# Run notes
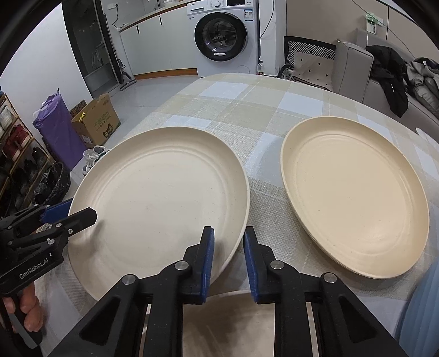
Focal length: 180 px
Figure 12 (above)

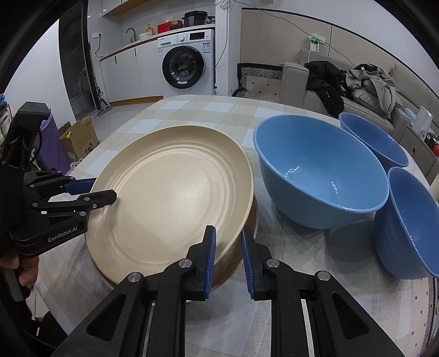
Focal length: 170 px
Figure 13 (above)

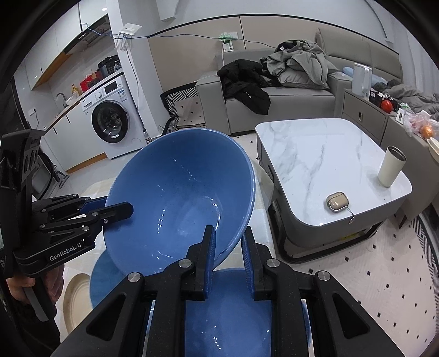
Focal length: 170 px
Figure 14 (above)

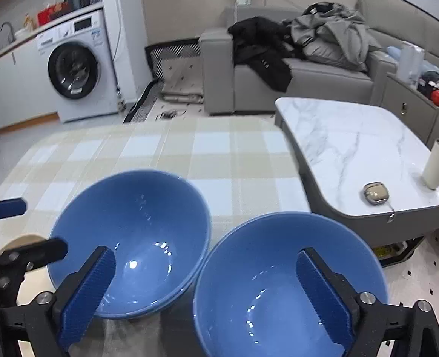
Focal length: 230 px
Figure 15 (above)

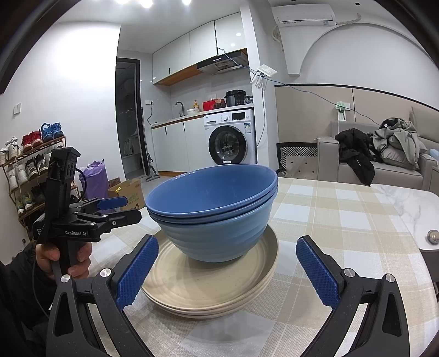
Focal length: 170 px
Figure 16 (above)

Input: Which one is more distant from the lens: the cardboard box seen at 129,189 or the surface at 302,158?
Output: the surface at 302,158
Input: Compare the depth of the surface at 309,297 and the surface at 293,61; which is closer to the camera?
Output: the surface at 309,297
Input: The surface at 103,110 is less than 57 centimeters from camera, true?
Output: no
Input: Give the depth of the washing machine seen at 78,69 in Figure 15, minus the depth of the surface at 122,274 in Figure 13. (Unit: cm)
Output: 139.9 centimeters
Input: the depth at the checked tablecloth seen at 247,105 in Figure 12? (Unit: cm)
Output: 27.2 centimeters
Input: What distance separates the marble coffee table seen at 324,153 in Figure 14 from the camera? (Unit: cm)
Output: 60.5 centimeters
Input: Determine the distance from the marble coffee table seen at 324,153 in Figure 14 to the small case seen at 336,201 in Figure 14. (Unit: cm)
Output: 27.4 centimeters
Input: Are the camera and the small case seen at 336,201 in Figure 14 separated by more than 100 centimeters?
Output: no
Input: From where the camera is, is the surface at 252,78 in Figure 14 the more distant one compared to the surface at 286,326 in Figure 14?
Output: yes
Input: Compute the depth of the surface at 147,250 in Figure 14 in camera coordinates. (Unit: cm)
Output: 16.7 centimeters
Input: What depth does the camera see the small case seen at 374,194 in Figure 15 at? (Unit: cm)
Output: 46.5 centimeters
